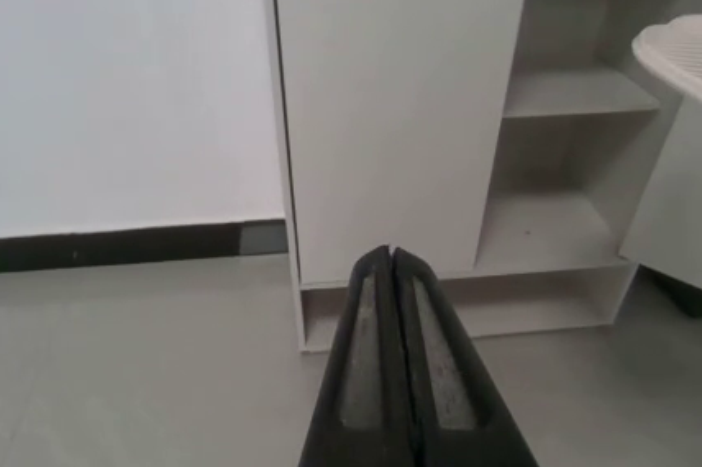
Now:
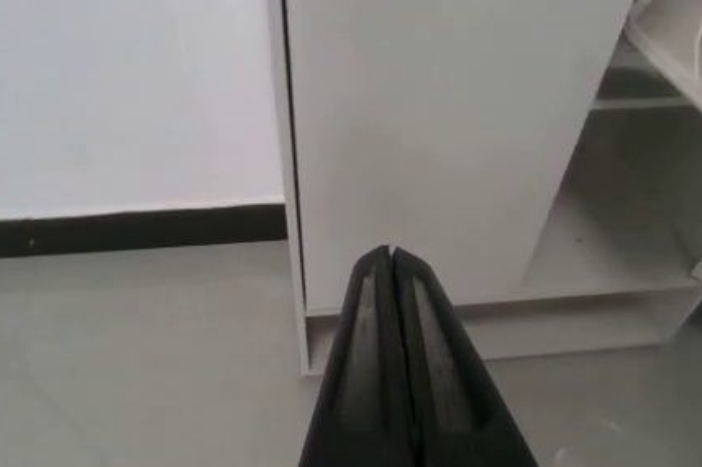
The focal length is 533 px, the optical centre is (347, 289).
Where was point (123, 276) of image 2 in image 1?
[150, 281]
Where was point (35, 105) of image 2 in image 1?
[88, 138]
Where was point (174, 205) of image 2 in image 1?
[194, 221]
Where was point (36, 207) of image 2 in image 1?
[81, 223]
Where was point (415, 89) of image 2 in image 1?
[373, 96]
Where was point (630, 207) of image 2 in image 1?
[568, 209]
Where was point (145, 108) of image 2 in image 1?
[174, 139]
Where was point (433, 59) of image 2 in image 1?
[384, 75]
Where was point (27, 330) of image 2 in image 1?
[69, 322]
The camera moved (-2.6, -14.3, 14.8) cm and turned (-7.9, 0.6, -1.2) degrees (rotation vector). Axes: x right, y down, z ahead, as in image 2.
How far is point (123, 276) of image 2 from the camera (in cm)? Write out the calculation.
Same point in image 1: (150, 281)
Lens distortion: small
With the camera's turn undone = (150, 281) rotated by (7.9, -0.6, 1.2) degrees = (142, 202)
Parallax in y = 202 - 276 = -74 px
Pixels from centre = 202 - 289 = -87 px
Depth = (focal length * move down - pixels from centre * move ahead) / parallax = (533 * (-14.3) - (-87) * 14.8) / (-74) = (-7621.9 - (-1287.6)) / (-74) = -6334.3 / (-74) = 85.6 cm
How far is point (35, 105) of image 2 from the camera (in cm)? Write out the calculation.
Same point in image 1: (88, 138)
Lens distortion: small
With the camera's turn undone = (88, 138) rotated by (7.9, -0.6, 1.2) degrees = (72, 48)
Parallax in y = 48 - 105 = -57 px
Pixels from centre = 48 - 289 = -241 px
Depth = (focal length * move down - pixels from centre * move ahead) / parallax = (533 * (-14.3) - (-241) * 14.8) / (-57) = (-7621.9 - (-3566.8)) / (-57) = -4055.1 / (-57) = 71.1 cm
